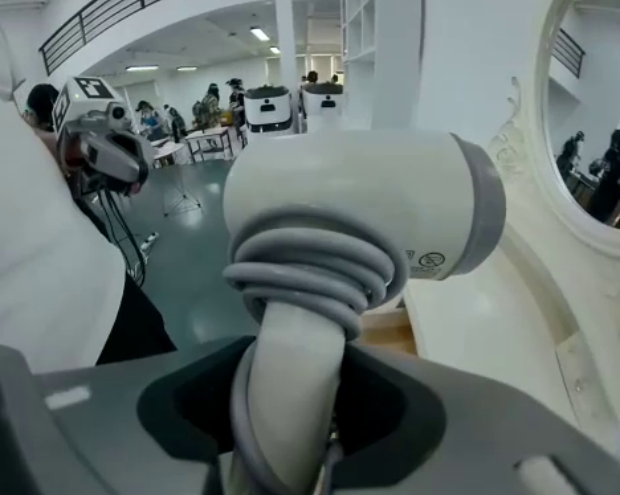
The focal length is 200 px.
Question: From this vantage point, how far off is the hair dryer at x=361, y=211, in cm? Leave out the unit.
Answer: 8.0

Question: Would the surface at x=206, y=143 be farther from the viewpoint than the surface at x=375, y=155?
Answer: yes

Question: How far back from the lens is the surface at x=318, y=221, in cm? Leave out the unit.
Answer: 7.4

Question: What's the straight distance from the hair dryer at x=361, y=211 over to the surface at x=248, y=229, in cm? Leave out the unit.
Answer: 4.6

